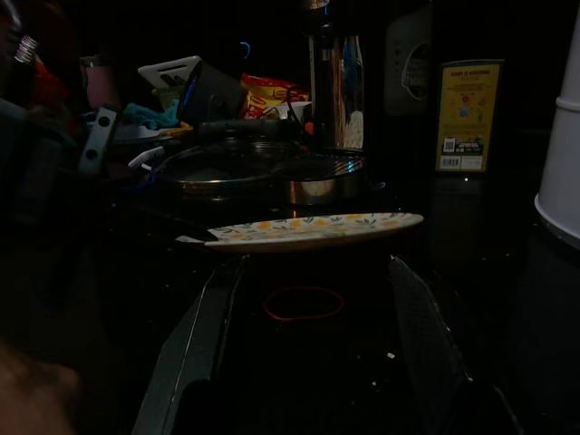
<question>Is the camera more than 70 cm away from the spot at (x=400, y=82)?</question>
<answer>no</answer>
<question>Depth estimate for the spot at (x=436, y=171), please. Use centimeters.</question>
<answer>Estimated at 51 cm.</answer>
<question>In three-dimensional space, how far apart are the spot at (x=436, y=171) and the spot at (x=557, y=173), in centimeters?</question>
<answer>Looks like 20 cm.</answer>
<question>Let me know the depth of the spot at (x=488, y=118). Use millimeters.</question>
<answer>Depth: 468 mm.</answer>
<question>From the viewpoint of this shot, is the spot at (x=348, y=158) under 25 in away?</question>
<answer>yes</answer>
